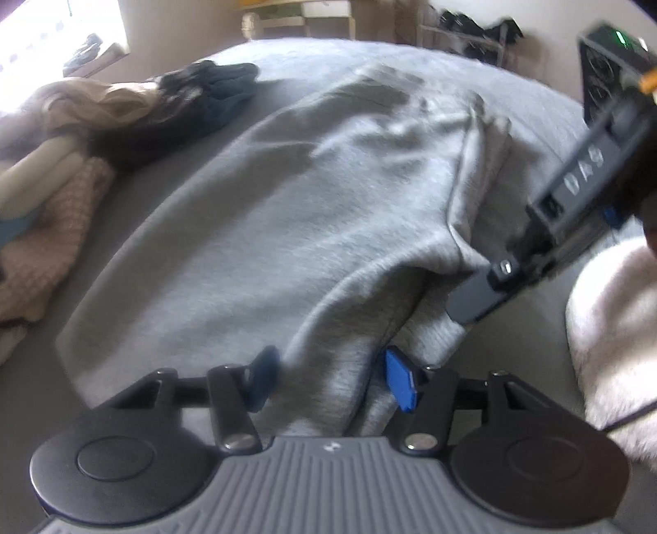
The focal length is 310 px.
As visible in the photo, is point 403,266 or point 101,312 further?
point 101,312

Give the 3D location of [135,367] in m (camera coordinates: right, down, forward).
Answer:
(-0.136, 0.056, 0.181)

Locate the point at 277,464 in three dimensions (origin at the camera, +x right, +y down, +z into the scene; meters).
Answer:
(-0.011, 0.037, 0.056)

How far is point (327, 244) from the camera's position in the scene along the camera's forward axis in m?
0.23

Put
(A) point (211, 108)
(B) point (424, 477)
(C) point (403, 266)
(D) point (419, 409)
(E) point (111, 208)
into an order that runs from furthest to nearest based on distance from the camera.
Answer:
(A) point (211, 108) → (E) point (111, 208) → (C) point (403, 266) → (D) point (419, 409) → (B) point (424, 477)

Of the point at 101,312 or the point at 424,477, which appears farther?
the point at 101,312

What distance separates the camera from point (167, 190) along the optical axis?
308 mm

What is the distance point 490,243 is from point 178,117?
16.22 inches

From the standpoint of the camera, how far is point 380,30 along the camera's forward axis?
50.31 inches

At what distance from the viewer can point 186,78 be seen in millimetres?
355

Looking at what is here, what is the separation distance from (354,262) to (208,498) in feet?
0.60

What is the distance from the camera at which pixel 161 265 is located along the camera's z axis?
0.759ft

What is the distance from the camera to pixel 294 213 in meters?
0.25

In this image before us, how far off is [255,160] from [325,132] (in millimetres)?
88

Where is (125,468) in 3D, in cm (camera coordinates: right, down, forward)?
(-4.4, 3.9, 4.7)

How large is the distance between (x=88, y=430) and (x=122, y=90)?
17.16 inches

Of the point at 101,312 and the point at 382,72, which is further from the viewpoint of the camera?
the point at 382,72

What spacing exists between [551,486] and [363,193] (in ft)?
0.82

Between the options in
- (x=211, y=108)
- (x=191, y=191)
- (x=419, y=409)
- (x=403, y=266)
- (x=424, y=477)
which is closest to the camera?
(x=424, y=477)

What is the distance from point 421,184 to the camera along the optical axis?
0.25 m

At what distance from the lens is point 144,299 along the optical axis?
0.21 meters

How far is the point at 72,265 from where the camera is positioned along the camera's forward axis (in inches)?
10.07

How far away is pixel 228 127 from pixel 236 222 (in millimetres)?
235
